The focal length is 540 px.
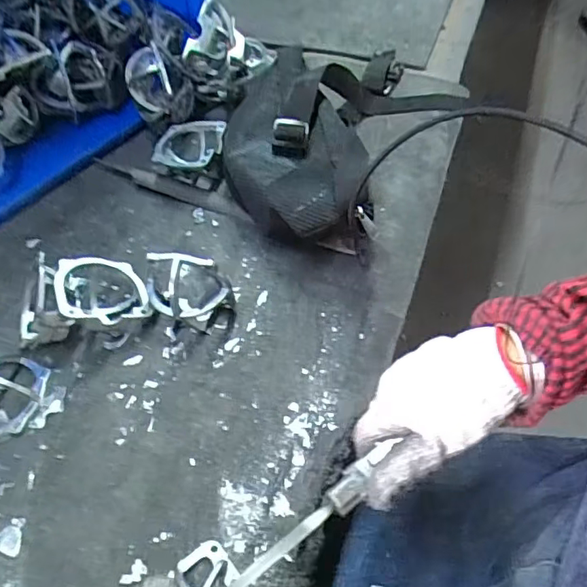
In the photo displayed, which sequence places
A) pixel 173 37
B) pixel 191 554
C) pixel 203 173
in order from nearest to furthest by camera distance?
pixel 191 554
pixel 203 173
pixel 173 37

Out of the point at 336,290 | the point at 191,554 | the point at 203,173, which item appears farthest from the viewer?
the point at 203,173

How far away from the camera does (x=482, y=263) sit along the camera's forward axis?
1745 millimetres

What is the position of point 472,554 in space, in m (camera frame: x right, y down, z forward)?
(0.157, 0.230, 0.455)

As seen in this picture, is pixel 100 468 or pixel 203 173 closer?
pixel 100 468

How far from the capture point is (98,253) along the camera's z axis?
62.9 centimetres

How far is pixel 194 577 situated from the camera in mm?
410

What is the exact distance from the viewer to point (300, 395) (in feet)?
1.63

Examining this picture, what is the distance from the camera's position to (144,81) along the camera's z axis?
701 mm

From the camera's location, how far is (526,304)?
0.38 meters

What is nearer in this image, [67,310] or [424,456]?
[424,456]

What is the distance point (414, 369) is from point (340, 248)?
20.3 cm

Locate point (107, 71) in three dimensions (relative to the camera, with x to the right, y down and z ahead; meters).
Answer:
(-0.234, -0.279, 0.699)

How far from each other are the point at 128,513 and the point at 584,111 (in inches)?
83.81

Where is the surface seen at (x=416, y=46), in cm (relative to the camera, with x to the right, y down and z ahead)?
(18.9, -37.6, 83.5)

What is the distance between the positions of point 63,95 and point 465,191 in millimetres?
1082

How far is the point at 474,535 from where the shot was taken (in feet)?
1.51

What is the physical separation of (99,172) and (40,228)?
0.10 m

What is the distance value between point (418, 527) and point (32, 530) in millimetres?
332

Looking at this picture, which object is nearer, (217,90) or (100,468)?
(100,468)

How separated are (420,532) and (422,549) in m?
0.01

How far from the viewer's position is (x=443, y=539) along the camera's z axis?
0.47 metres

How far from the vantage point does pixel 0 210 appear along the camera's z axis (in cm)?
64.4
